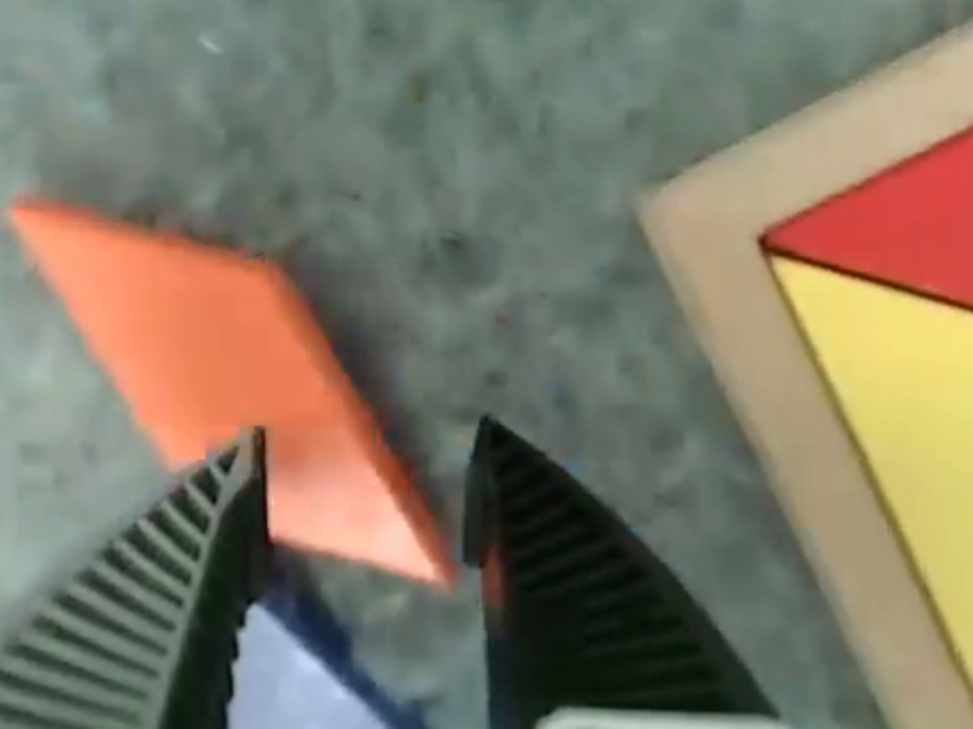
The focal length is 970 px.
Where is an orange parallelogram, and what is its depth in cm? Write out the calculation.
Pixel: (229, 375)
Endpoints: (154, 442), (321, 331)
Apparent size = √((321 − 154)² + (442 − 331)²) = 201 px
True size ≈ 2.8 cm
Distance = focal length × true size ÷ apparent size = 970 × 2.8 ÷ 201 = 13.5 cm
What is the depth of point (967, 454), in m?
0.12
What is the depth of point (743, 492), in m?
0.14
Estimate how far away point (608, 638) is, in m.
0.09
